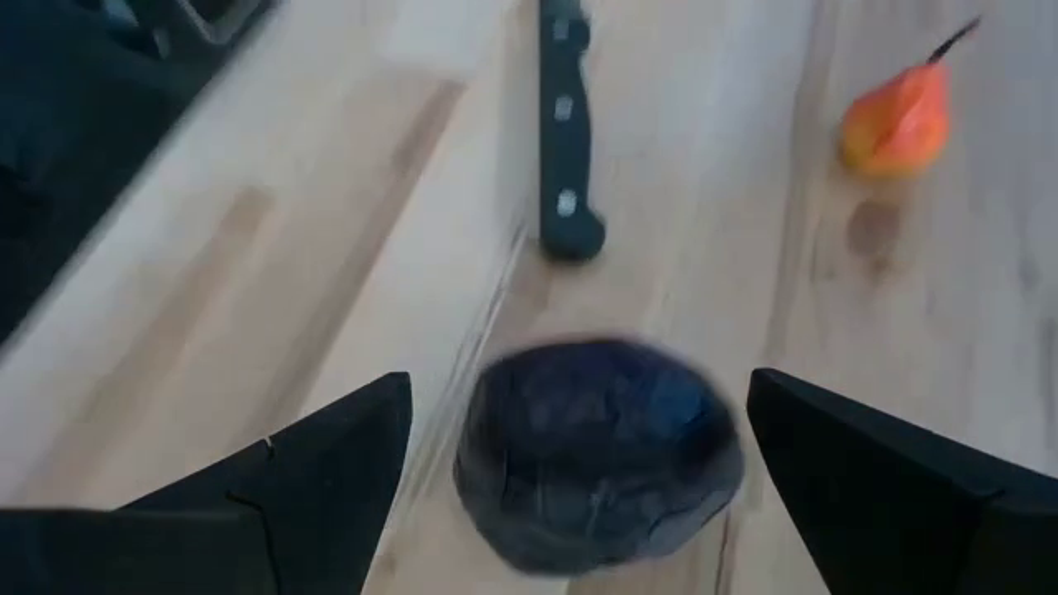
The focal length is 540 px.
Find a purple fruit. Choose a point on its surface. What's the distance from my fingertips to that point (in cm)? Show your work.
Where the fingertips would meet: at (591, 389), depth ≈ 10.9 cm
Purple fruit: at (595, 450), depth ≈ 9.7 cm
Ahead = object depth − fingertip depth = 9.7 − 10.9 = -1.2 cm
Right of the fingertips ≈ 0.0 cm
Down from the fingertips ≈ 0.9 cm
Straight-line distance = √(ahead² + right² + down²) = √((-1.2)² + 0.0² + 0.9²) = 1.5 cm
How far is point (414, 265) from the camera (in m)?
0.18
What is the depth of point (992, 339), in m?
0.17
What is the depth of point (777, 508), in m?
0.15
